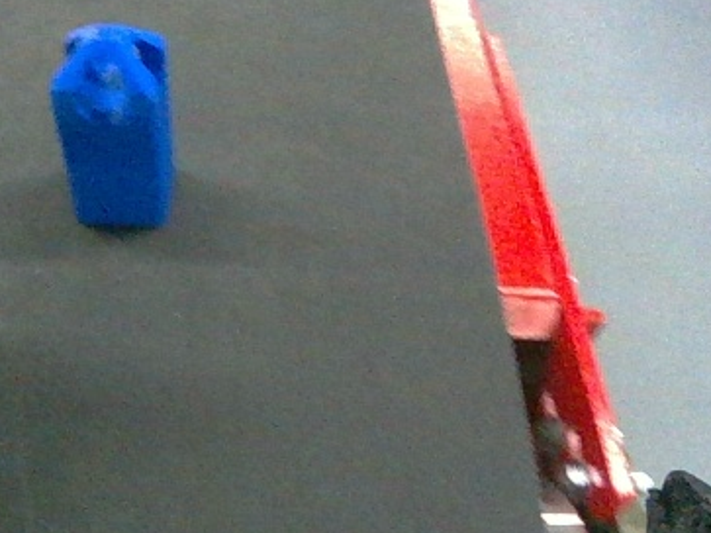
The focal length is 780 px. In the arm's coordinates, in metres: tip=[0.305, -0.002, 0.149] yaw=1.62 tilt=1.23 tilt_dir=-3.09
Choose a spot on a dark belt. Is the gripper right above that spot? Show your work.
Dark belt: pixel (196, 394)
Going straight down, the gripper lands: below the image
Offset right in the image ≈ -0.032 m
Offset up in the image ≈ 0.142 m
Image right, in the arm's axes = (cos(yaw), sin(yaw)) = (cos(1.62), sin(1.62)) = (-0.049, 0.999)
Image up, in the arm's axes = (-sin(yaw), cos(yaw)) = (-0.999, -0.049)
Move = offset right × image right + offset up × image up = -0.032 × (-0.049, 0.999) + 0.142 × (-0.999, -0.049) = (-0.140, -0.039) m
Target = tip + move = (0.305, -0.002) + (-0.140, -0.039) = (0.165, -0.041) m
Distance to move = √((-0.140)² + (-0.039)²) = 0.145 m
Lined up (within 0.02 m)? 0.145 ≥ 0.02, so no
